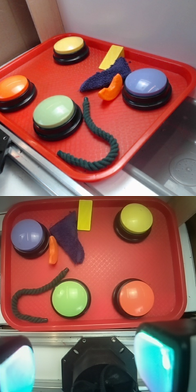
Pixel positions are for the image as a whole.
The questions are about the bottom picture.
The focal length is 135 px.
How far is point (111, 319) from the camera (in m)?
0.290
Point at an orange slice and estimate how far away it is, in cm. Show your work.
Position in the image: (53, 251)
Edges: (53, 264), (53, 236)
Apparent size = 264 - 236 = 28 px
Actual size ~ 6.1 cm
Distance = focal length * actual size / apparent size = 135 * 6.1 / 28 = 29.4 cm
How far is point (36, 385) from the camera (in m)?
0.279
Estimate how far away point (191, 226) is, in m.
0.305
